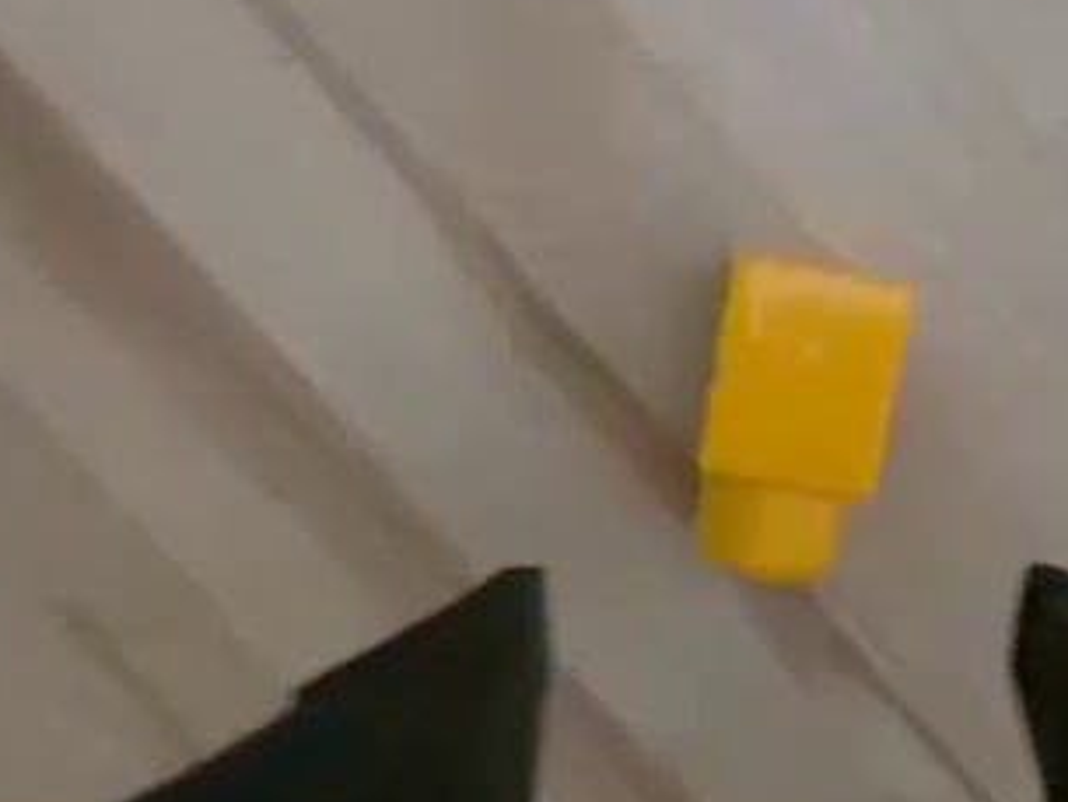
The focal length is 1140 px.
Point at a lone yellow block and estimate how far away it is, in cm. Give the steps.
Location: (796, 408)
Edge pixels: (762, 584), (825, 268)
Apparent size = √((825 − 762)² + (584 − 268)²) = 322 px
True size ≈ 6.1 cm
Distance = focal length × true size ÷ apparent size = 1140 × 6.1 ÷ 322 = 21.6 cm
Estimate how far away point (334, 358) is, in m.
0.23
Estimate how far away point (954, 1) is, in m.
0.22
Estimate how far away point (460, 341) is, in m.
0.23
